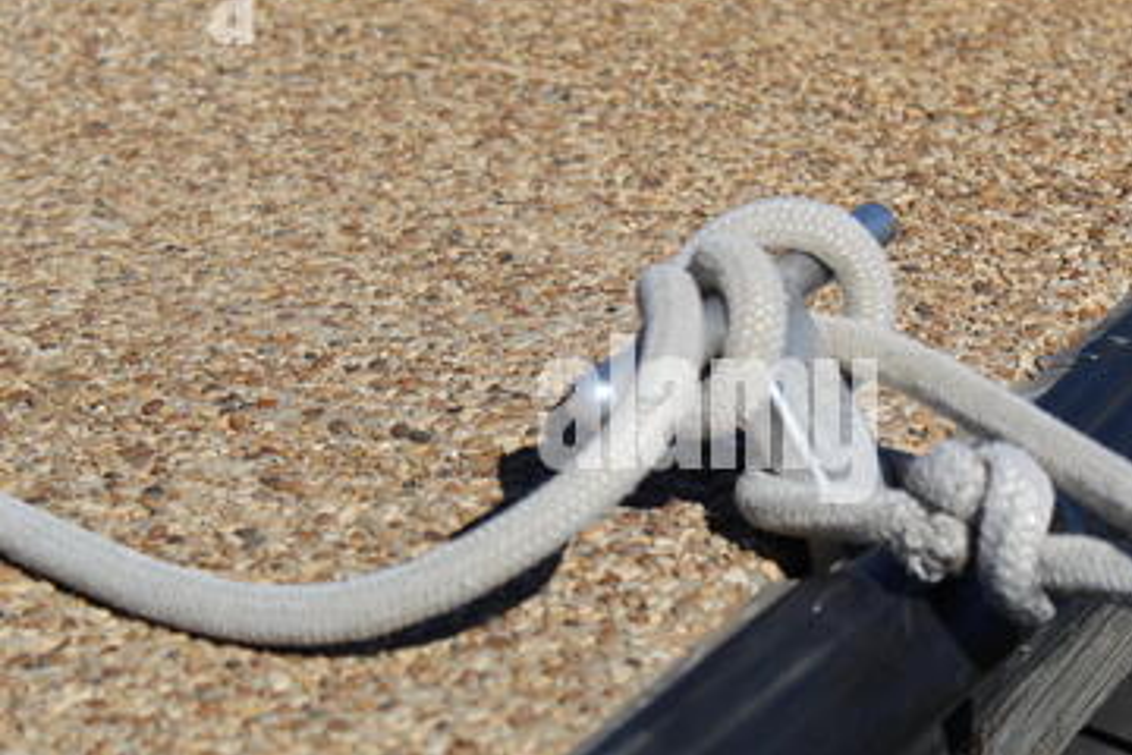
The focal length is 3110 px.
width of the rope knot at (979, 523) in scene = 5.5 cm
